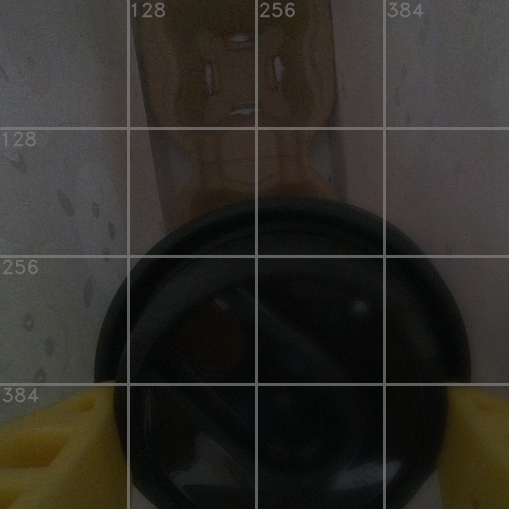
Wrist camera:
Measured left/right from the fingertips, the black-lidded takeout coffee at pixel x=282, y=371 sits 0.001 m left.
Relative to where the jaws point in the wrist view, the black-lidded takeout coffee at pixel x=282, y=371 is 0.013 m up.
